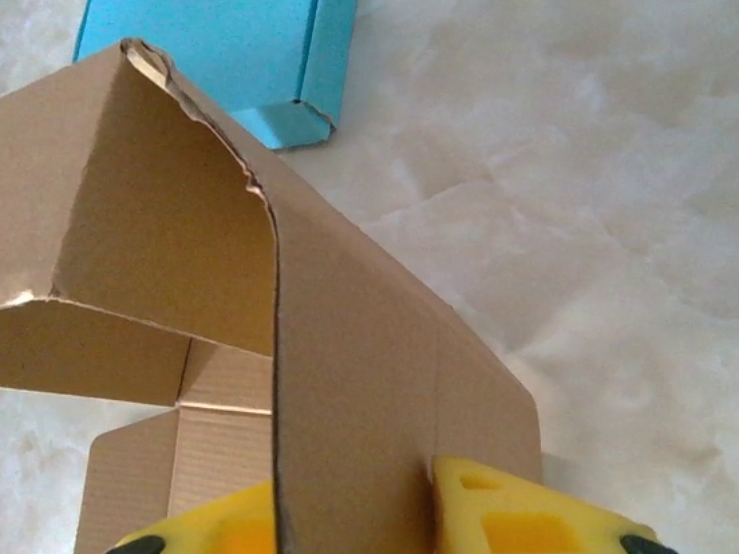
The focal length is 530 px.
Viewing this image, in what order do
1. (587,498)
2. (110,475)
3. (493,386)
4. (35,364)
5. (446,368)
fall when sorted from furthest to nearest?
(110,475) > (35,364) > (587,498) > (493,386) > (446,368)

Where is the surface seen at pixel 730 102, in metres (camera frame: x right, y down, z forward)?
(0.129, -0.063, 0.182)

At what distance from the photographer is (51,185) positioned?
0.09 metres

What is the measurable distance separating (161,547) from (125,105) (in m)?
0.07

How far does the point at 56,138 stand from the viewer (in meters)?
0.09

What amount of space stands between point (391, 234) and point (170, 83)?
0.528 ft

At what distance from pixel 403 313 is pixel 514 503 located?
1.30 inches

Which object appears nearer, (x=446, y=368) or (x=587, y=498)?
(x=446, y=368)

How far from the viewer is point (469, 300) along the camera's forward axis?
0.21 metres

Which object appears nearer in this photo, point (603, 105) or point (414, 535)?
point (414, 535)

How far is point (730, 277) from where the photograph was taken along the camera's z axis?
0.17m

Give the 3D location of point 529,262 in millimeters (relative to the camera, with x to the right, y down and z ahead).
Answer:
(63, -5, 205)

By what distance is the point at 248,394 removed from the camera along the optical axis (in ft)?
0.78

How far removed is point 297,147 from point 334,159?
1.00 inches

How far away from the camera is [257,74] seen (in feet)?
0.85

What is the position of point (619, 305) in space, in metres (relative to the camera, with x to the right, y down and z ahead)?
(0.090, 0.010, 0.186)

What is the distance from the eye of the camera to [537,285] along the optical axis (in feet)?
0.66

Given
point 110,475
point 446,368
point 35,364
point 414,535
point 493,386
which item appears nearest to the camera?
point 414,535

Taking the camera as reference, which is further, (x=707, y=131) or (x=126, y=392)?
(x=126, y=392)

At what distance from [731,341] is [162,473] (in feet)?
0.81

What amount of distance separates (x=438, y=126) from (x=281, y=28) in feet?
0.30

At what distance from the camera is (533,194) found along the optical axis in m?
0.21

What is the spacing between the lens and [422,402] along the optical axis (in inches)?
3.44
